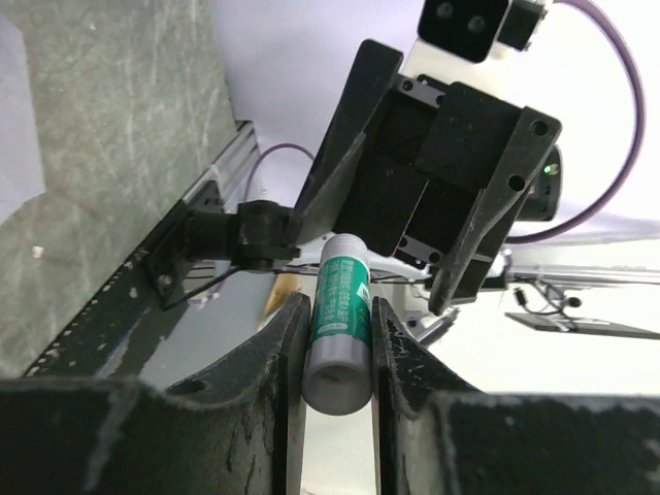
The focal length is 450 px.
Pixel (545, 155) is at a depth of 20.6 centimetres.
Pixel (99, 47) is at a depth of 44.5 centimetres.
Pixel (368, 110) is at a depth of 21.1 centimetres.
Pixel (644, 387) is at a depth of 128.6 centimetres.
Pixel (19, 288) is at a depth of 36.7 centimetres.
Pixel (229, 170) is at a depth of 73.3 centimetres.
